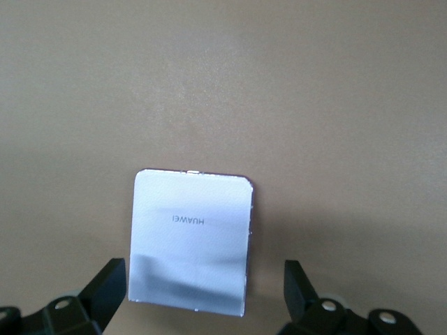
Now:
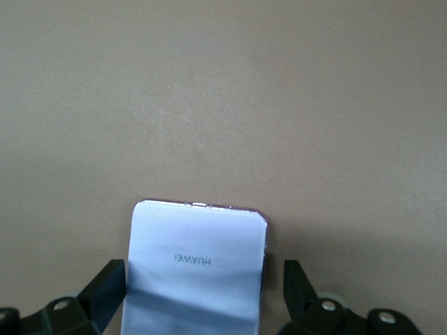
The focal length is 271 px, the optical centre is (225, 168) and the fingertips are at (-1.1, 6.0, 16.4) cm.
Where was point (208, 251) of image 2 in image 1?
[201, 212]
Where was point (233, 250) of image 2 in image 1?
[223, 211]
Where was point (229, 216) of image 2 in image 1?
[219, 181]
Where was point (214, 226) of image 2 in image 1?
[206, 190]
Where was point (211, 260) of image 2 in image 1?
[205, 220]
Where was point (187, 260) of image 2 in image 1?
[183, 220]
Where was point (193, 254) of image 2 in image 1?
[189, 215]
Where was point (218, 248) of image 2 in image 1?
[210, 209]
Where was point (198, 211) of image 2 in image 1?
[192, 178]
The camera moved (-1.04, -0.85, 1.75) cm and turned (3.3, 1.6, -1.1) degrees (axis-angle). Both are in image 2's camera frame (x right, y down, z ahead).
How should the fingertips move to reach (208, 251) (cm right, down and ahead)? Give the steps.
In image 1: (201, 212)
Lens distortion: small
Corrected for the turn = (201, 212) rotated by (-3.3, -1.6, 1.1) degrees = (192, 228)
Shift in y = 228 - 251 = -23 px
Pixels from centre = 228 - 168 = 60 px
Depth = (focal length × move down - pixels from centre × move ahead) / shift = (271 × (-0.85) - 60 × 1.75) / (-23) = (-230.35 - 105) / (-23) = -335.35 / (-23) = 14.6 cm
Right of the camera = (x - centre x) × depth / focal length = (208 - 225) × 14.6 / 271 = -0.9 cm
Down from the camera = (y - centre y) × depth / focal length = (251 - 168) × 14.6 / 271 = 4.5 cm
From the fingertips = (right, down, depth) - fingertips = (-0.9, 4.5, 14.6) - (-1.1, 6.0, 16.4) = (0.2, -1.5, -1.8) cm
If I closed now, would that point be between the fingertips? maybe
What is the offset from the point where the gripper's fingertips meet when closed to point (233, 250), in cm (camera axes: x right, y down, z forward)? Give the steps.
In image 1: (223, 211)
Lens distortion: small
Corrected for the turn = (223, 211) rotated by (-3.3, -1.6, 1.1) degrees = (214, 227)
Shift in y = 227 - 250 = -23 px
Pixels from centre = 227 - 168 = 59 px
Depth = (focal length × move down - pixels from centre × move ahead) / shift = (271 × (-0.85) - 59 × 1.75) / (-23) = (-230.35 - 103.25) / (-23) = -333.6 / (-23) = 14.5 cm
Right of the camera = (x - centre x) × depth / focal length = (233 - 225) × 14.5 / 271 = 0.4 cm
Down from the camera = (y - centre y) × depth / focal length = (250 - 168) × 14.5 / 271 = 4.4 cm
From the fingertips = (right, down, depth) - fingertips = (0.4, 4.4, 14.5) - (-1.1, 6.0, 16.4) = (1.5, -1.6, -1.9) cm
If I closed now, would that point be between the fingertips? maybe
